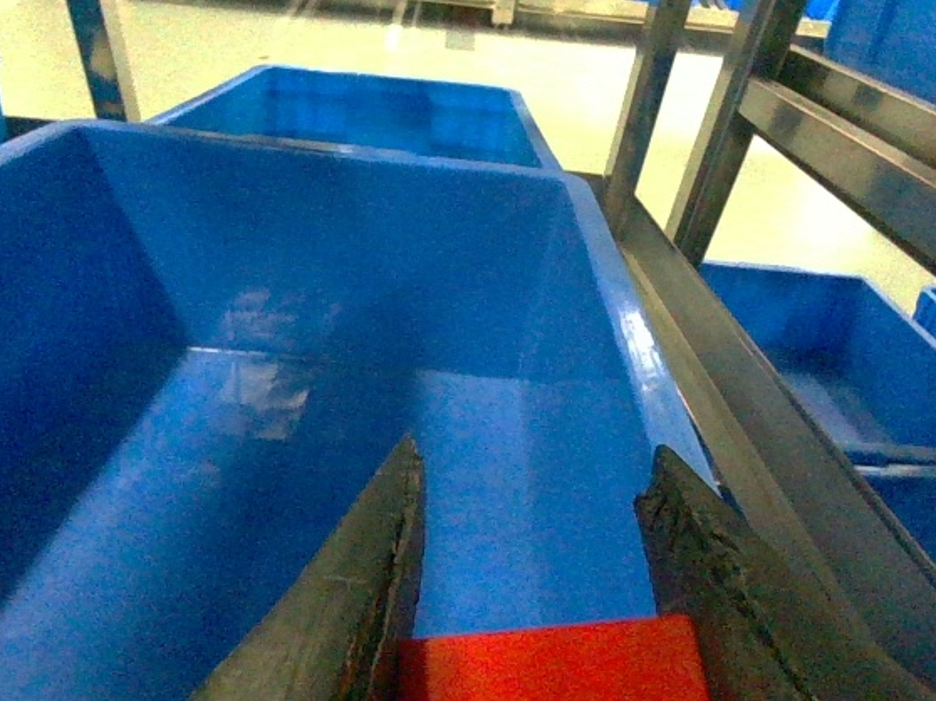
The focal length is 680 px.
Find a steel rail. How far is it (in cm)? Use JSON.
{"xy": [730, 383], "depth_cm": 57.0}
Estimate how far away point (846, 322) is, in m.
1.188
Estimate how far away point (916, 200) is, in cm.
49.2
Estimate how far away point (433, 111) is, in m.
0.856
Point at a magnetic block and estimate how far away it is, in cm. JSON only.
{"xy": [554, 659], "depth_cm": 6.8}
